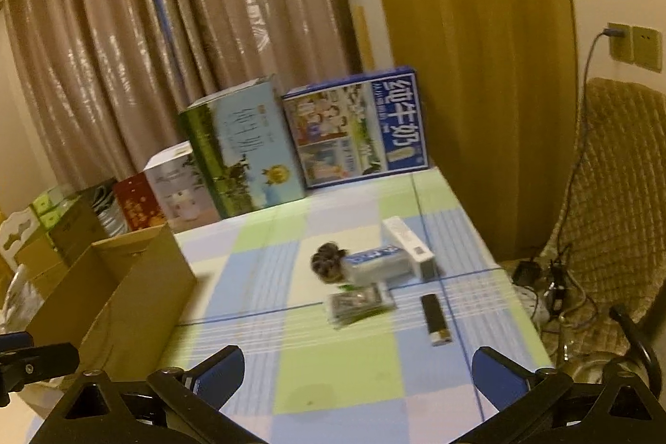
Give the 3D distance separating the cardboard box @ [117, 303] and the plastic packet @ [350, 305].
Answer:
32.0 centimetres
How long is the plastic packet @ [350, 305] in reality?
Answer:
8.8 centimetres
